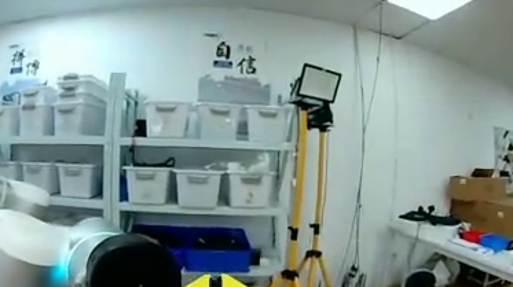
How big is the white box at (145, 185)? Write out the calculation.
Physical size ≈ 25.2 cm
Edge pixels: (128, 185), (168, 185)
Size in pixels = 168 - 128 = 40 px
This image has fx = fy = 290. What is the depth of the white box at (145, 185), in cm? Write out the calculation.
Depth = focal length · physical size / size in pixels = 290 · 25.2 / 40 = 182.7 cm
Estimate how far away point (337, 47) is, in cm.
236.7
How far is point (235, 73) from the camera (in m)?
2.321
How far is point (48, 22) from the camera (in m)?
2.197
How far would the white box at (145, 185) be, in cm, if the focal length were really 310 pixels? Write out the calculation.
Depth = focal length · physical size / size in pixels = 310 · 25.2 / 40 = 195.3 cm
